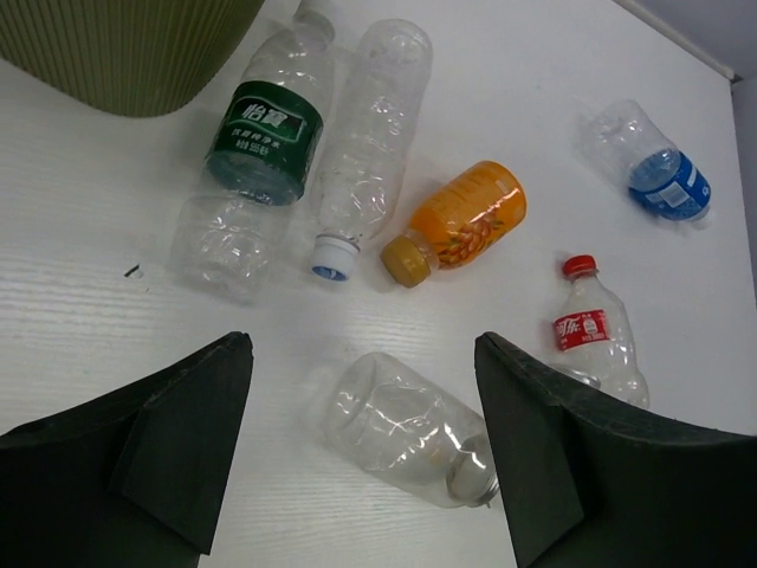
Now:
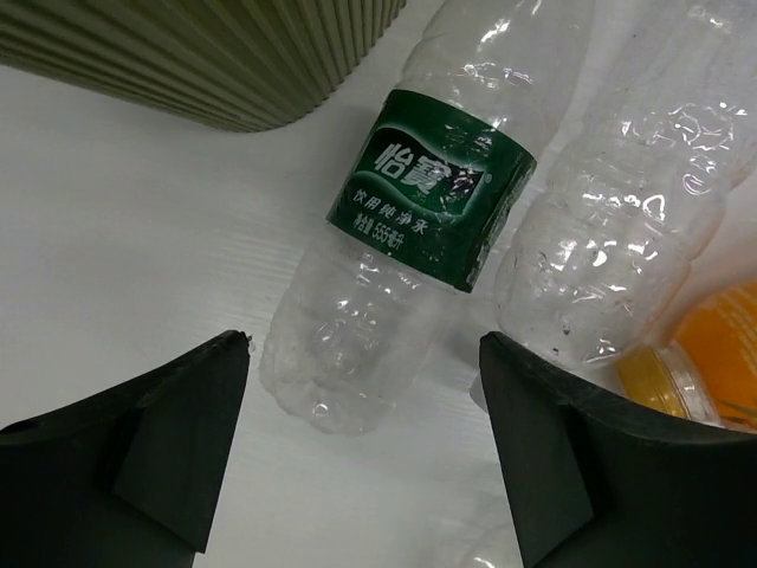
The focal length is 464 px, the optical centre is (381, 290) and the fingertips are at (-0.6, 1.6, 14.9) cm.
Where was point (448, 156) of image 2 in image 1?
[284, 110]
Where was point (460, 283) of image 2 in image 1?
[299, 180]
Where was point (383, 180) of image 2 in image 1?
[250, 122]
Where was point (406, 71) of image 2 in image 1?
[247, 74]
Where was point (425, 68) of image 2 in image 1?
[259, 70]
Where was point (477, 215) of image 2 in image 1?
[303, 142]
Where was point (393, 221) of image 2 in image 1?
[260, 141]
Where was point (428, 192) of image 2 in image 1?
[277, 126]
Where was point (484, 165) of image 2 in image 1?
[302, 116]
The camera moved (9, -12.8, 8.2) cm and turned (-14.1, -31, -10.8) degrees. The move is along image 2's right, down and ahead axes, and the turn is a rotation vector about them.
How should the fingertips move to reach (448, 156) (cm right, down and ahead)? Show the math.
Match in image 1: (284, 110)
Lens distortion: small
Without the rotation = (284, 110) rotated by (14.1, 31, 10.8) degrees = (605, -50)
Disparity in y = -50 - 156 = -206 px
Pixels from centre = -50 - 290 = -340 px
Depth = (focal length * move down - pixels from centre * move ahead) / disparity = (464 * (-12.8) - (-340) * 8.2) / (-206) = (-5939.2 - (-2788)) / (-206) = -3151.2 / (-206) = 15.3 cm
Right of the camera = (x - centre x) * depth / focal length = (448 - 381) * 15.3 / 464 = 2.2 cm
Down from the camera = (y - centre y) * depth / focal length = (156 - 290) * 15.3 / 464 = -4.4 cm
From the fingertips = (right, down, depth) - fingertips = (2.2, -4.4, 15.3) - (-0.6, 1.6, 14.9) = (2.8, -6.0, 0.4) cm
Between the fingers? no
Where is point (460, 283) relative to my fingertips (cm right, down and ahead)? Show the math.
Match in image 1: (299, 180)
Lens distortion: small
Without the rotation = (299, 180) rotated by (14.1, 31, 10.8) degrees = (604, 44)
Disparity in y = 44 - 283 = -239 px
Pixels from centre = 44 - 290 = -246 px
Depth = (focal length * move down - pixels from centre * move ahead) / disparity = (464 * (-12.8) - (-246) * 8.2) / (-239) = (-5939.2 - (-2017.2)) / (-239) = -3922 / (-239) = 16.4 cm
Right of the camera = (x - centre x) * depth / focal length = (460 - 381) * 16.4 / 464 = 2.8 cm
Down from the camera = (y - centre y) * depth / focal length = (283 - 290) * 16.4 / 464 = -0.2 cm
From the fingertips = (right, down, depth) - fingertips = (2.8, -0.2, 16.4) - (-0.6, 1.6, 14.9) = (3.4, -1.8, 1.5) cm
Between the fingers? no
